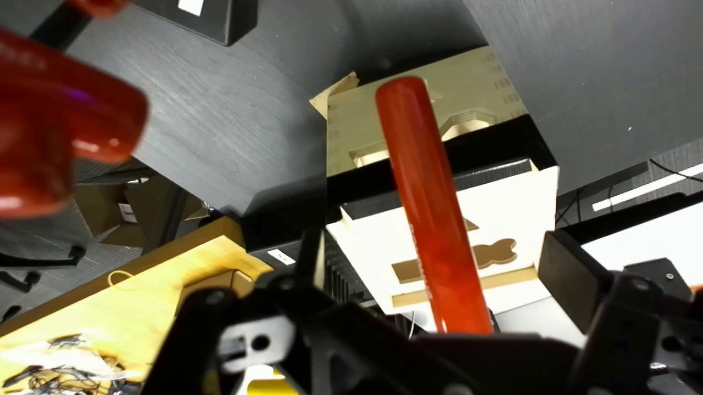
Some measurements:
camera depth of the dark worktop at (236, 131) = 0.382 metres
point (267, 104) camera depth = 0.361 metres
point (544, 156) or point (632, 60) in front = point (544, 156)
range point (267, 104) to point (632, 60) = 0.317 metres
farther from camera (point (664, 225) vs point (7, 248)) = point (7, 248)
which farther point (174, 299) vs point (444, 262) = point (174, 299)
